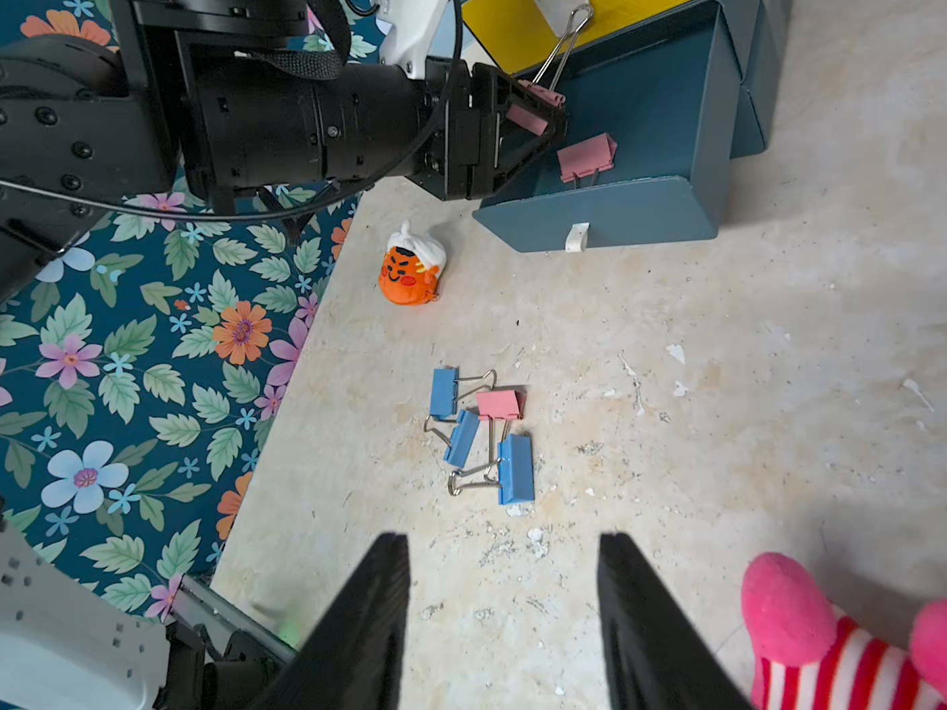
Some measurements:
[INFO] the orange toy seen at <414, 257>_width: 3.0 inches
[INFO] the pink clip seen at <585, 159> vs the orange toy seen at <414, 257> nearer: the pink clip
